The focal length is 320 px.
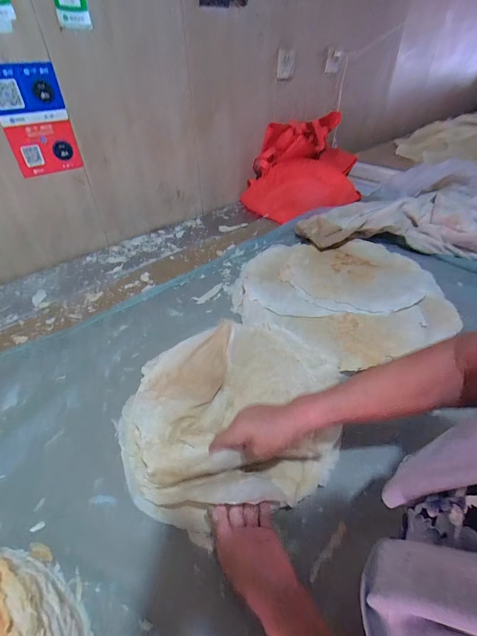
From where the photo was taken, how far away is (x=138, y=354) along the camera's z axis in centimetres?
70.4

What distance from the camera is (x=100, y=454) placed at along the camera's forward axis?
52.6 cm

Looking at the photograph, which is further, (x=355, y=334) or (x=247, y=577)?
(x=355, y=334)

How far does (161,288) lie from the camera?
0.886m

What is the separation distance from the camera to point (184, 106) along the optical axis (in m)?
1.248

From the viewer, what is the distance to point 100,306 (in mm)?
844

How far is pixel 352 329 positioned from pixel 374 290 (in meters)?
0.156

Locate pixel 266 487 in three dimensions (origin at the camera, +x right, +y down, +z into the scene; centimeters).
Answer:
(4.0, 23.7, 44.7)

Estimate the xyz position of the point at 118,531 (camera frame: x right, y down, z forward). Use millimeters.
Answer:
(-165, 294, 439)

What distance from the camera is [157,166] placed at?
1119 millimetres

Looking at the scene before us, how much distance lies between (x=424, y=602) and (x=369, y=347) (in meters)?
0.484

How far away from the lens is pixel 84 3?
79.8cm

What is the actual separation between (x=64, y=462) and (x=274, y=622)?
1.266 feet

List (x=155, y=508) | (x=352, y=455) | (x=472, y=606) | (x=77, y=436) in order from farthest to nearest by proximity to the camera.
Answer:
(x=77, y=436) → (x=352, y=455) → (x=155, y=508) → (x=472, y=606)

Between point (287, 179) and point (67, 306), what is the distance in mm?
979

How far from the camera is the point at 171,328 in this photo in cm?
77.8

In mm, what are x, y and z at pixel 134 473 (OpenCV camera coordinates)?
(-161, 240, 491)

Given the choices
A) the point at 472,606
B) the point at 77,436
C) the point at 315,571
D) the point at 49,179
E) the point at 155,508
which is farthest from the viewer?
the point at 49,179

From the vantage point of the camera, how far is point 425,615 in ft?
0.647

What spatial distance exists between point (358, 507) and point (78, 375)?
56.2 cm

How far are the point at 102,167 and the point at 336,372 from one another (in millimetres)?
981

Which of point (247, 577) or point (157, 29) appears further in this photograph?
point (157, 29)

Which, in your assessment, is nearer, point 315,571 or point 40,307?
point 315,571
